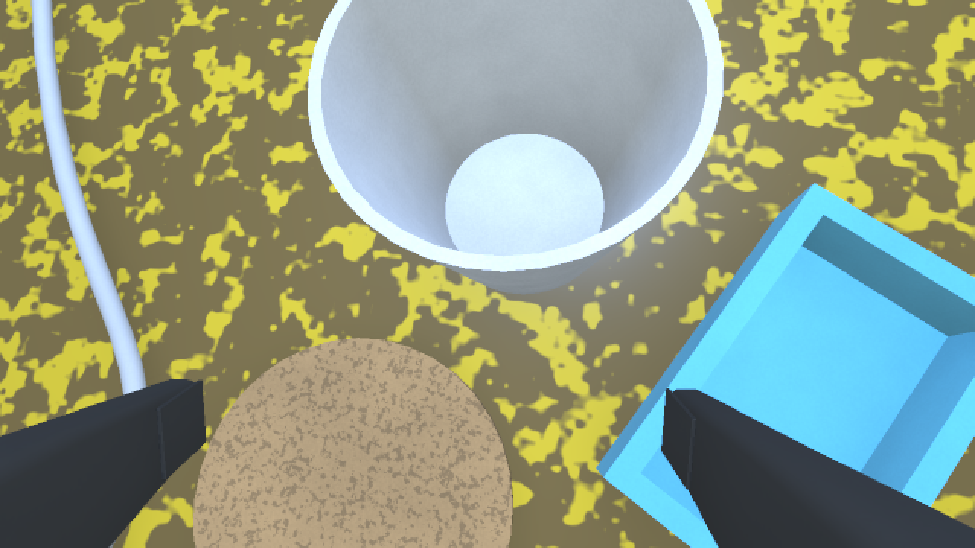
Query: Estimate the left/right move needed to align the gripper with the coaster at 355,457.
a: right 3.0 centimeters b: left 3.0 centimeters
Result: b
Query: How far apart are the fingertips and the tray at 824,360?
a: 12.3 centimeters b: 24.0 centimeters
Result: a
Query: Report the distance the cup lies ahead of the fingertips along the gripper's heading.
a: 3.9 centimeters b: 8.3 centimeters
Result: b
Query: how far ahead along the gripper direction is the coaster
a: 4.9 centimeters b: 3.1 centimeters
Result: a
Query: quick check: the cup left or right of the tool tip
a: right b: left
Result: a
Query: How far should I advance the hand so its fingertips are level with the point at 127,162?
a: 2.6 centimeters b: 21.0 centimeters c: 5.3 centimeters d: 10.5 centimeters
Result: d
Query: Going 2 centimeters along the direction the fingers point: short of the point at 617,117 still?
a: Yes b: No
Result: a
